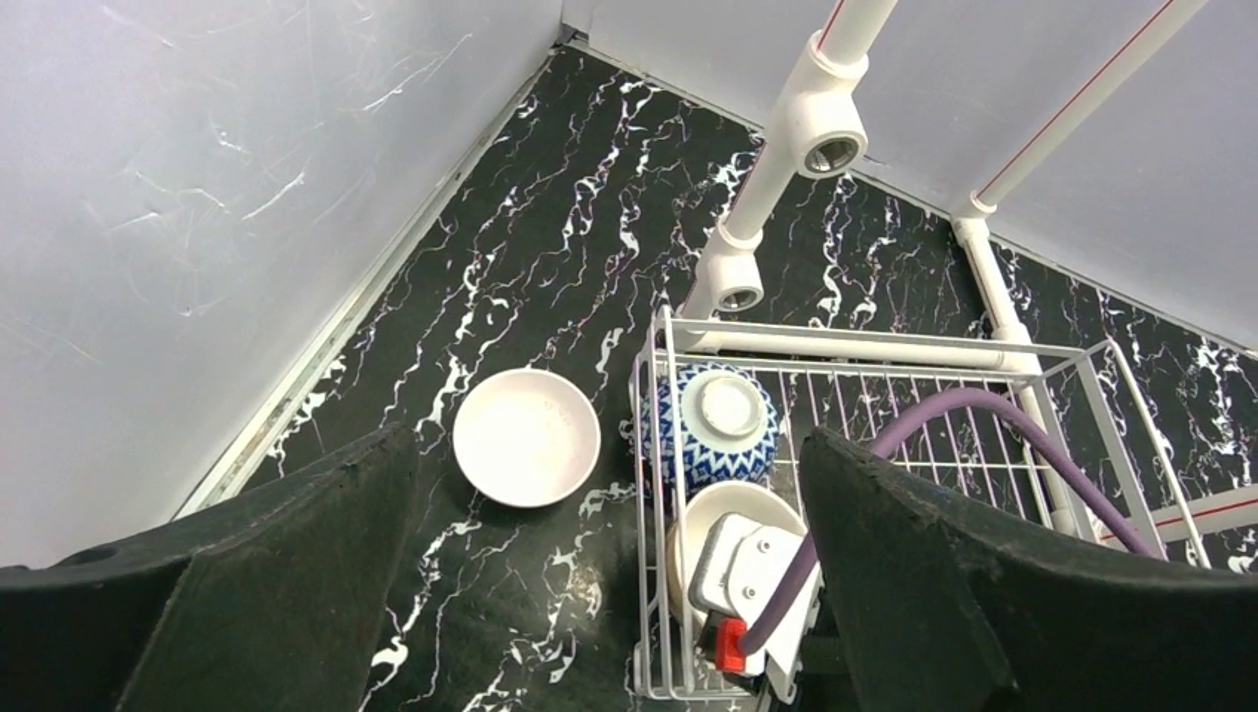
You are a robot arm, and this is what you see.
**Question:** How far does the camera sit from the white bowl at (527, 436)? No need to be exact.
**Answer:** 528mm.

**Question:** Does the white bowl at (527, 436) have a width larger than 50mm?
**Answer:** Yes.

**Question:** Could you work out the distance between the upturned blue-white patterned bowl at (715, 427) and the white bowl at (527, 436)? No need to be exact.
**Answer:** 158mm.

